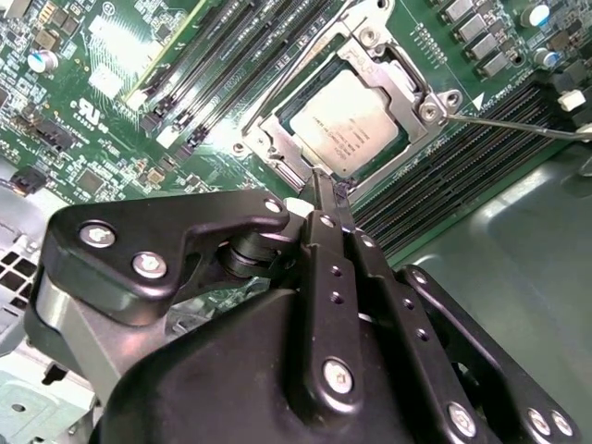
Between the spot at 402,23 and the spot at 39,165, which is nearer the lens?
Should be the spot at 402,23.
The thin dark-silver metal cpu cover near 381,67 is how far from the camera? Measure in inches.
It's 6.4 inches away.
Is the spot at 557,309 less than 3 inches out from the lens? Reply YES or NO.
NO
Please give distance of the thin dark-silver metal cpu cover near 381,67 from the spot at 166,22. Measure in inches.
Approximately 3.9 inches.
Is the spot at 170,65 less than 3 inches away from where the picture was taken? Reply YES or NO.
NO
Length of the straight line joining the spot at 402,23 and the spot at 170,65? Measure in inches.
I'd say 4.1 inches.
